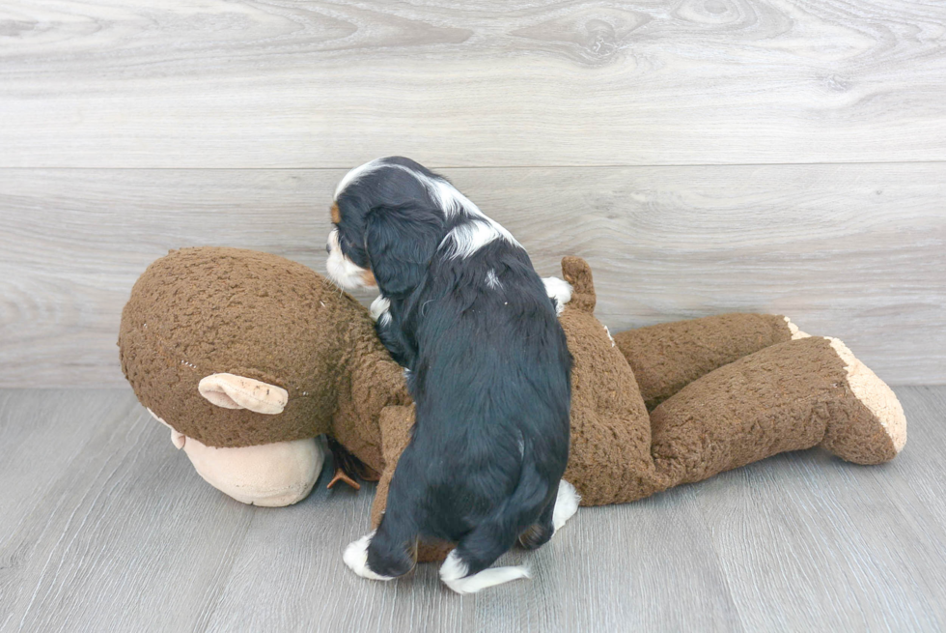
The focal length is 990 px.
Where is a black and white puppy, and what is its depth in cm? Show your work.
Pixel: (459, 373)
Endpoints: (412, 160), (501, 582)
Size in the image = √((501 - 412)² + (582 - 160)²) = 431 px
Physical size ≈ 30.3 cm
Depth = focal length · physical size / size in the image = 990 · 30.3 / 431 = 69.6 cm
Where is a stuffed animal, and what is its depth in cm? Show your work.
Pixel: (345, 387)
Endpoints: (125, 363), (901, 416)
Size in the image = √((901 - 125)² + (416 - 363)²) = 778 px
Physical size ≈ 60.8 cm
Depth = focal length · physical size / size in the image = 990 · 60.8 / 778 = 77.4 cm
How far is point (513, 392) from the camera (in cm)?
67.9
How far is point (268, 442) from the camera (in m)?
0.76
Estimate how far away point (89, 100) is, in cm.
86.9
